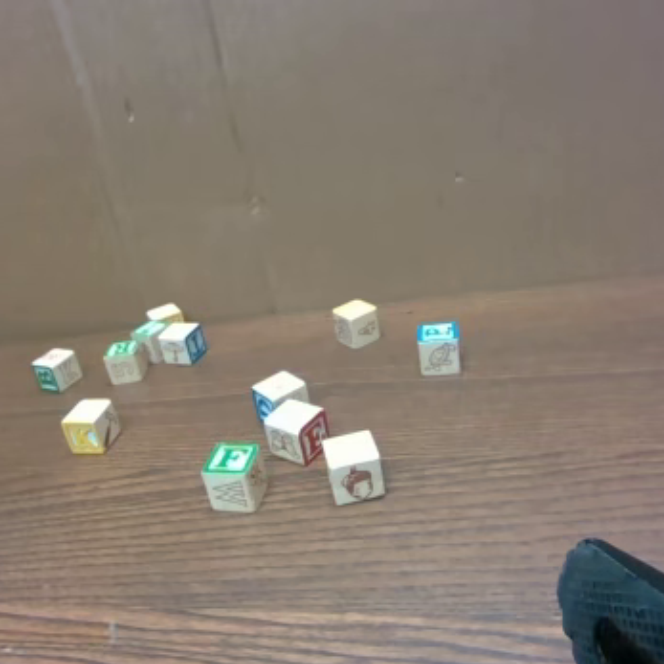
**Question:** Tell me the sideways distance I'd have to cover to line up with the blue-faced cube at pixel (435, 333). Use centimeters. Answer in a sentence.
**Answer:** To line the gripper up with the blue-faced cube at pixel (435, 333), it needs to move 12.8 centimetres to the right.

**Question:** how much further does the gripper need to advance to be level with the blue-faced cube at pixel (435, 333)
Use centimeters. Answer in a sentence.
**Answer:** The forward offset of the blue-faced cube at pixel (435, 333) from the gripper's fingertips along the tool axis is 36.8 centimetres.

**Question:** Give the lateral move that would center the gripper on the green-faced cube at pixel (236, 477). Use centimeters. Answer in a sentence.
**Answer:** The left/right displacement of the green-faced cube at pixel (236, 477) relative to the tool tip is 2.0 centimetres to the left.

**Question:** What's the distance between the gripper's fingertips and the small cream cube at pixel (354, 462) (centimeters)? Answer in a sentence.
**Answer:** From the fingertips, the distance to the small cream cube at pixel (354, 462) comes to 27.6 centimetres.

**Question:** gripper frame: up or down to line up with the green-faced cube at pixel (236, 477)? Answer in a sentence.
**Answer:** To aim directly at the green-faced cube at pixel (236, 477), the end effector must shift, in its own frame, down.

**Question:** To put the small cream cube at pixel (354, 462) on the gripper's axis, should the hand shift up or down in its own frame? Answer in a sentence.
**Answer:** For pointing at the small cream cube at pixel (354, 462), the required vertical shift in the tool frame is down.

